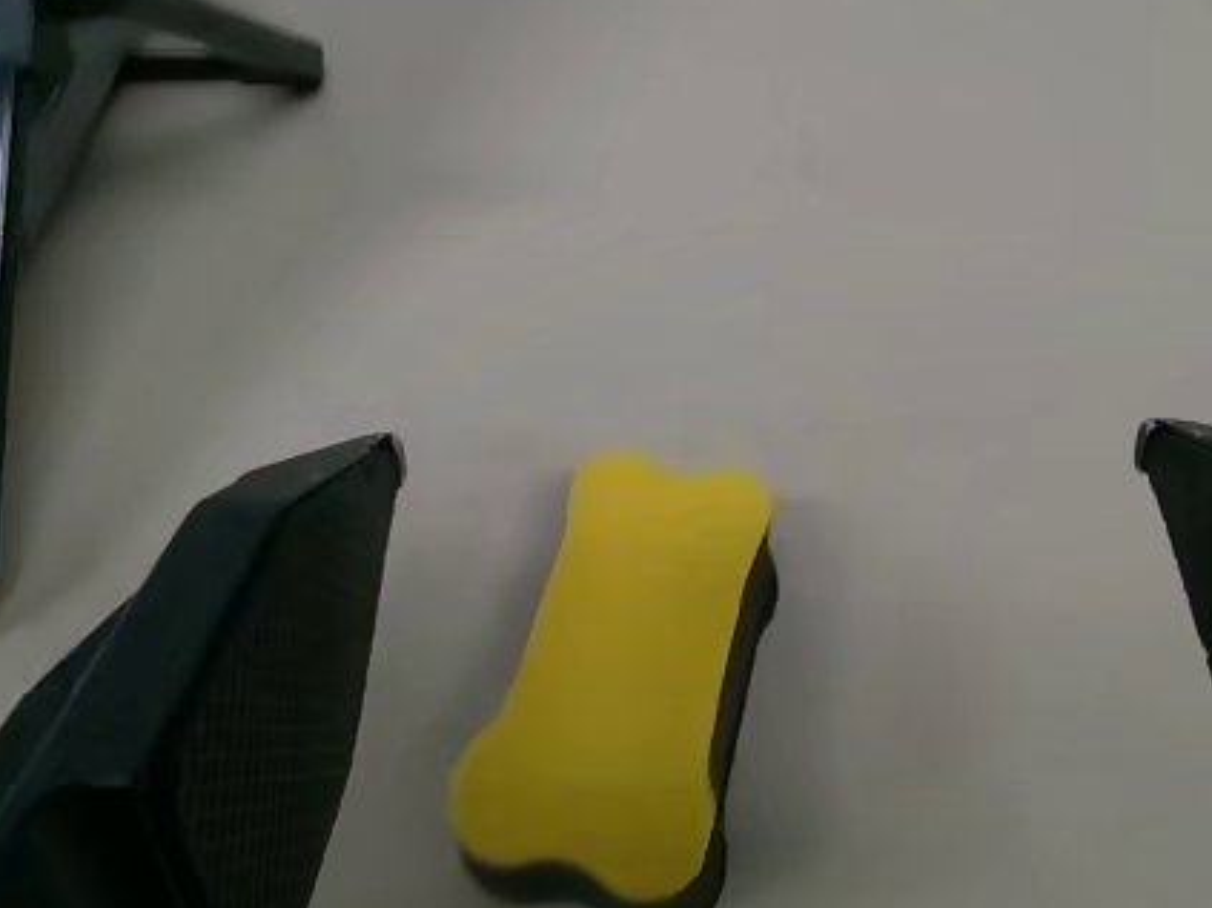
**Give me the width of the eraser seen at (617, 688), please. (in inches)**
1.2 inches.

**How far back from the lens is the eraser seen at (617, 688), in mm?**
152 millimetres.

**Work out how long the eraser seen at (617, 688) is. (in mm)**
62 millimetres.

